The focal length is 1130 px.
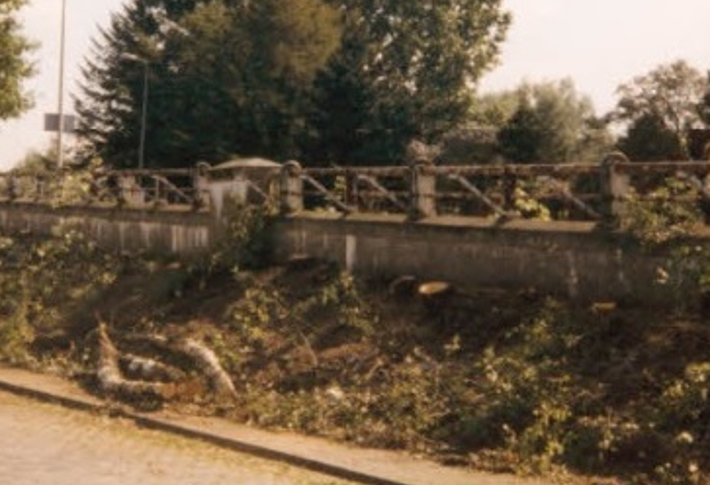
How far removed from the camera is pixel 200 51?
155ft

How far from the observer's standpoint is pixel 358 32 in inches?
2102

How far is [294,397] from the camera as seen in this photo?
44.1 ft

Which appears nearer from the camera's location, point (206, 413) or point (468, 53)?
point (206, 413)

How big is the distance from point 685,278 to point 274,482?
4816 millimetres

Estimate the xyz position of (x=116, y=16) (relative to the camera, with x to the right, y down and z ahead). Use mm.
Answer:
(-11888, -11302, 55012)

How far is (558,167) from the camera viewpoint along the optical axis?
1354cm

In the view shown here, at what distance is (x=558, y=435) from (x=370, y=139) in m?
35.5

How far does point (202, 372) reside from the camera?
14.4 meters

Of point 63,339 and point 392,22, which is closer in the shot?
point 63,339

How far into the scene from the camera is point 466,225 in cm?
1472

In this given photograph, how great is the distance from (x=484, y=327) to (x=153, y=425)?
401cm

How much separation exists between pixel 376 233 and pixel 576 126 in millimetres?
54903

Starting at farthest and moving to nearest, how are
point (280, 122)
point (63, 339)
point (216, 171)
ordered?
point (280, 122), point (216, 171), point (63, 339)

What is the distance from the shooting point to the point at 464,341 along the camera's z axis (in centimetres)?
1346

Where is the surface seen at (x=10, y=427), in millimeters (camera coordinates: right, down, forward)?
(-3882, 2099, 12479)

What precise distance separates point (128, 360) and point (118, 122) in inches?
1464

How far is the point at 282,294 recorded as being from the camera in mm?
16669

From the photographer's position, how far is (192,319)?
1721 cm

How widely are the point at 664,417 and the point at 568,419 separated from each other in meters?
0.93

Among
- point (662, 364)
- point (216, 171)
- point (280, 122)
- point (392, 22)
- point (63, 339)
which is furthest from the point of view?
point (392, 22)

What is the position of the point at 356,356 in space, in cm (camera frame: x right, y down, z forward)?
(1, 140, 1397)

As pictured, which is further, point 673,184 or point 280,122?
point 280,122
